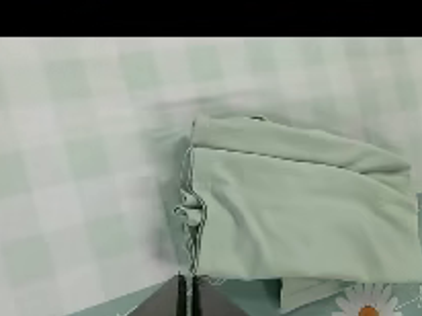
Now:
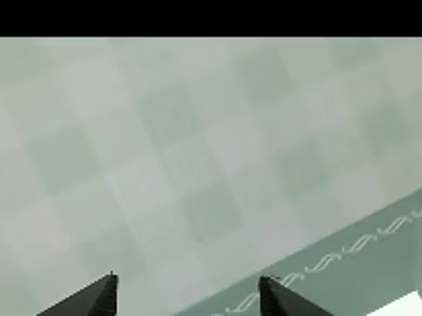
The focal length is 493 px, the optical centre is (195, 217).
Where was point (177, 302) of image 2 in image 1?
[148, 278]
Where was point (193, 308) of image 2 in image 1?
[159, 285]
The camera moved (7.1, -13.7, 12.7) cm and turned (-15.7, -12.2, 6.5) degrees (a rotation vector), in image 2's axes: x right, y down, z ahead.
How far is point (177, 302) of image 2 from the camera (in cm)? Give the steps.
In image 1: (148, 278)
Lens distortion: small
With the camera's turn undone = (148, 278) rotated by (15.7, 12.2, -6.5) degrees = (253, 141)
Disparity in y = 141 - 302 = -161 px
Pixels from centre = 141 - 217 = -76 px
Depth = (focal length · move down - pixels from centre · move ahead) / disparity = (493 · (-13.7) - (-76) · 12.7) / (-161) = (-6754.1 - (-965.2)) / (-161) = -5788.9 / (-161) = 36.0 cm
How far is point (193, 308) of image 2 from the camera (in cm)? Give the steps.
In image 1: (159, 285)
Lens distortion: small
With the camera's turn undone = (159, 285) rotated by (15.7, 12.2, -6.5) degrees = (265, 146)
Disparity in y = 146 - 308 = -162 px
Pixels from centre = 146 - 217 = -71 px
Depth = (focal length · move down - pixels from centre · move ahead) / disparity = (493 · (-13.7) - (-71) · 12.7) / (-162) = (-6754.1 - (-901.7)) / (-162) = -5852.4 / (-162) = 36.1 cm
